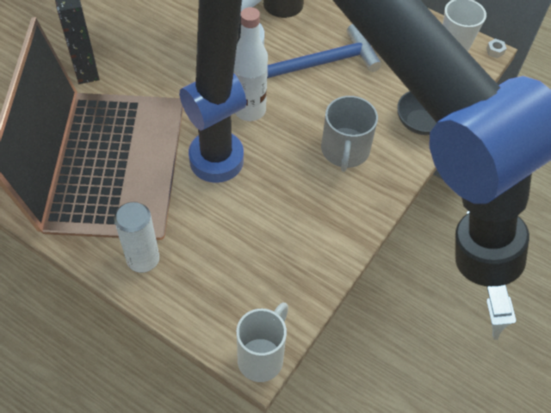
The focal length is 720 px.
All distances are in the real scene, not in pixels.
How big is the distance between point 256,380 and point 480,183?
60.4 centimetres

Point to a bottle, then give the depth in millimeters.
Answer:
[251, 66], 1206 millimeters

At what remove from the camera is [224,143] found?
3.902 feet

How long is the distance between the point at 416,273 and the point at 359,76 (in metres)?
0.65

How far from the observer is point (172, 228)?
1.20 meters

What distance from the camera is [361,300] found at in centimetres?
179.8

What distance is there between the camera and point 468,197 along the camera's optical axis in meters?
0.57

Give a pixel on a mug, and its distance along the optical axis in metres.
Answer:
(350, 122), 1.302 metres

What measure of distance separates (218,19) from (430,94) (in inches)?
16.83

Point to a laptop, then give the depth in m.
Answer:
(83, 148), 1.262 m

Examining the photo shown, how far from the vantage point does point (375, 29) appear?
59.9 cm

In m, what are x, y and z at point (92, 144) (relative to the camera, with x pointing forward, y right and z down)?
(1.268, -0.323, -0.110)

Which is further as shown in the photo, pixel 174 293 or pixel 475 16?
pixel 475 16

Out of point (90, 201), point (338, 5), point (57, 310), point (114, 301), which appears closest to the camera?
point (338, 5)

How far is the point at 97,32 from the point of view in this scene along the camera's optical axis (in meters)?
1.44

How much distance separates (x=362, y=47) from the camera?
4.602 ft

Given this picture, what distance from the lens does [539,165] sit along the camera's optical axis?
0.55 meters

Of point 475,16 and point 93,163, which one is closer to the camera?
point 93,163

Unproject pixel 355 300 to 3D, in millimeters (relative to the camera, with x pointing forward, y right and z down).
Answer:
(1797, 199, 236)

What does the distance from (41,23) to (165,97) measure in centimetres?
33.2
